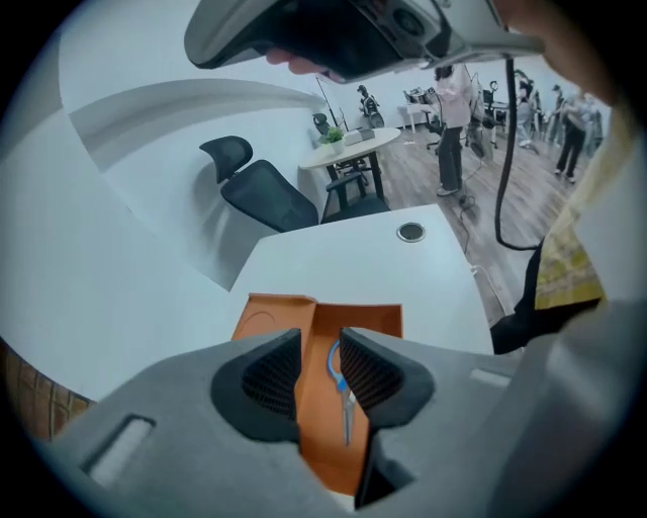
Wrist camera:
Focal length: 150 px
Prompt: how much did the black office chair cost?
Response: i can't tell the chair's price from a photo.

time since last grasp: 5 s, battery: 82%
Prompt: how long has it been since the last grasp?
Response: it's been 5 s since the last grasp.

Prompt: How do the spot at pixel (458, 230) and the box @ (272, 318) compare, which is closer to the camera?
Response: the box @ (272, 318)

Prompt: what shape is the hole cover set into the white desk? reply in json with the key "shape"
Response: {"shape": "round"}

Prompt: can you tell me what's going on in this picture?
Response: a gripper is held over an open orange box with scissors in it on a white desk, with office chairs and people in the room behind.

